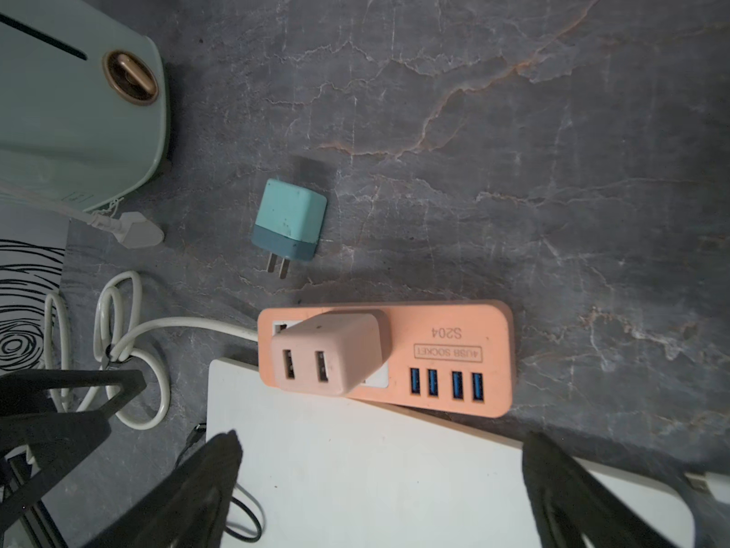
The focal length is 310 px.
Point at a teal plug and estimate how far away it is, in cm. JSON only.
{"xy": [288, 223], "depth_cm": 20.3}
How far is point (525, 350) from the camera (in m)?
0.16
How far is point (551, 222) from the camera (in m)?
0.16
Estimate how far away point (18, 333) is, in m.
0.46
